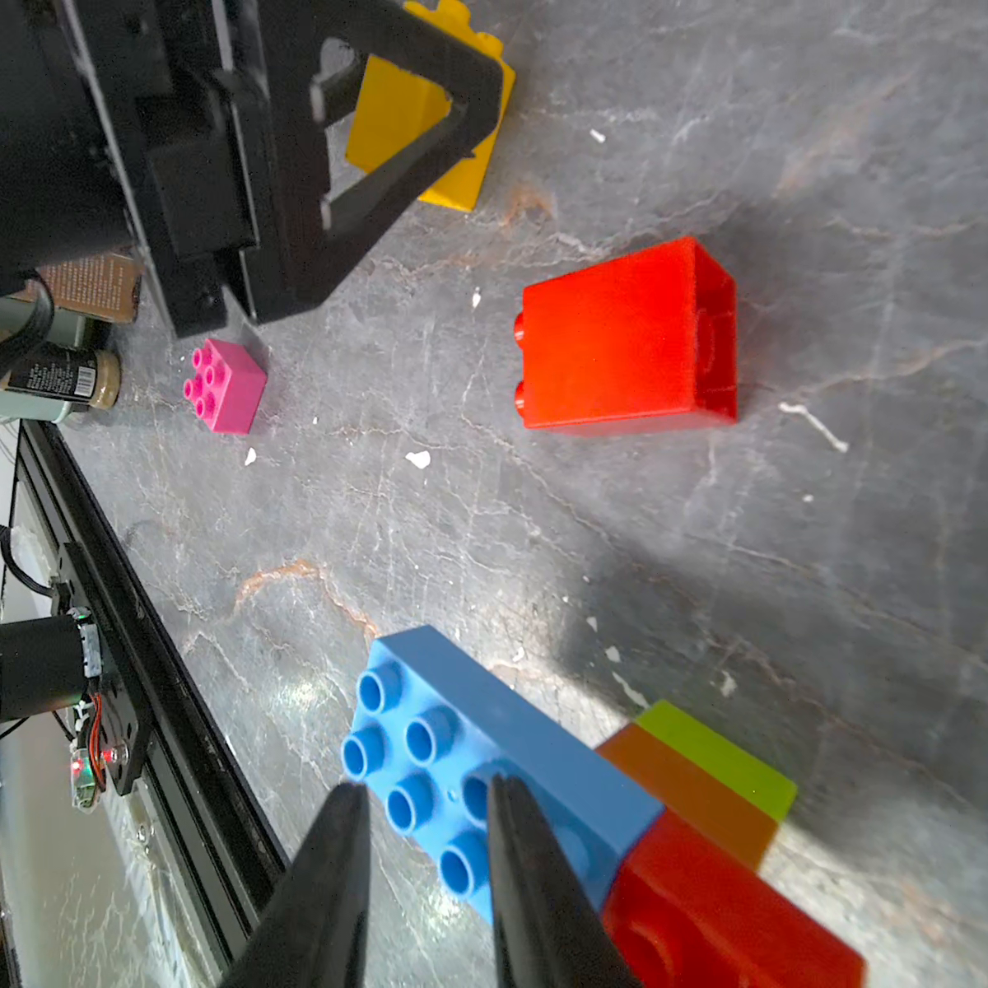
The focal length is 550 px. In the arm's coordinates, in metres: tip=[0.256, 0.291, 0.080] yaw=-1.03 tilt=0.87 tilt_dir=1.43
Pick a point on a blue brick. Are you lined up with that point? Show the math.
Blue brick: pixel (542, 761)
Where the gripper would land if it went straight down: (475, 781)
Offset right in the image ≈ 0.012 m
Offset up in the image ≈ 0.004 m
Image right, in the arm's axes = (cos(yaw), sin(yaw)) = (cos(-1.03), sin(-1.03)) = (0.515, -0.857)
Image up, in the arm's axes = (-sin(yaw), cos(yaw)) = (0.857, 0.515)
Move = offset right × image right + offset up × image up = 0.012 × (0.515, -0.857) + 0.004 × (0.857, 0.515) = (0.010, -0.008) m
New position = tip + move = (0.256, 0.291) + (0.010, -0.008) = (0.266, 0.283) m
Distance to move = √(0.010² + (-0.008)²) = 0.013 m
Lined up (within 0.02 m)? 0.013 < 0.02, so yes
